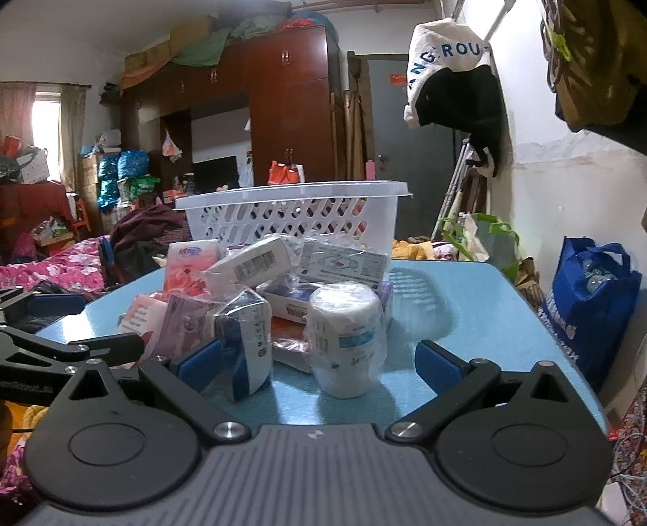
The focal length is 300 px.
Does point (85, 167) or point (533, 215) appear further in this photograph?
point (85, 167)

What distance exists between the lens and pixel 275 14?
221.7cm

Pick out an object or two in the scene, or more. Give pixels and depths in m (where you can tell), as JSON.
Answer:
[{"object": "white wrapped roll", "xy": [346, 336], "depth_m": 0.161}, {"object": "blue bag", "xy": [590, 295]}]

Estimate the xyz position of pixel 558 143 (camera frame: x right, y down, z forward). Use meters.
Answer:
(0.740, -0.395, 0.657)

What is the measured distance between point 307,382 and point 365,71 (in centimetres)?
310.7

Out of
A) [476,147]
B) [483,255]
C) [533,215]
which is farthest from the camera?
[476,147]

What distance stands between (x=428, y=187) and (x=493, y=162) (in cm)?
143.4

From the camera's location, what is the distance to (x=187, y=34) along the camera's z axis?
233.7cm

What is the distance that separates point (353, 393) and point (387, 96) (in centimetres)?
289.3

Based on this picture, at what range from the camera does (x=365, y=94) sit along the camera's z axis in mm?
2573

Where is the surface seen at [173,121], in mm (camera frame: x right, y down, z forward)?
(-1714, -1723, 2899)

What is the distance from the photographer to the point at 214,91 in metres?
2.499

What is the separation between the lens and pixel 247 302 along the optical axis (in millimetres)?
174

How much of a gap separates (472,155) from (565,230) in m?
0.751

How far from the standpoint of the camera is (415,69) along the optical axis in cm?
113.0

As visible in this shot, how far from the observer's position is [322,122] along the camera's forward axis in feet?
7.813

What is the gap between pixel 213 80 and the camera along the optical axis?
2.460 metres

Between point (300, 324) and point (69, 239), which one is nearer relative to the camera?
point (300, 324)
